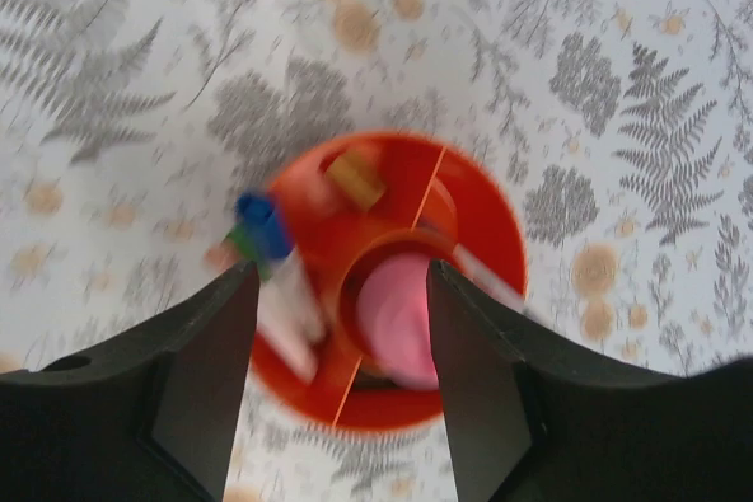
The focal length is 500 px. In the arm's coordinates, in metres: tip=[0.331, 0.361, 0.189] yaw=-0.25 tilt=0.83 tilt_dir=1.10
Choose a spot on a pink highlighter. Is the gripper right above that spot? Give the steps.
Pink highlighter: pixel (392, 300)
Going straight down, the gripper lands at: (280, 220)
Error right in the picture: about 0.024 m
Error up in the picture: about -0.016 m
Picture right, in the arm's axes = (cos(yaw), sin(yaw)) = (cos(-0.25), sin(-0.25)) = (0.969, -0.247)
Picture up, in the arm's axes = (-sin(yaw), cos(yaw)) = (0.247, 0.969)
Move = error right * picture right + error up * picture up = 0.024 * (0.969, -0.247) + (-0.016) * (0.247, 0.969) = (0.019, -0.021) m
New position = tip + move = (0.331, 0.361) + (0.019, -0.021) = (0.350, 0.340) m
Distance to move = sqrt(0.019^2 + (-0.021)^2) = 0.028 m
Lined up (within 0.02 m)? 0.028 >= 0.02, so no
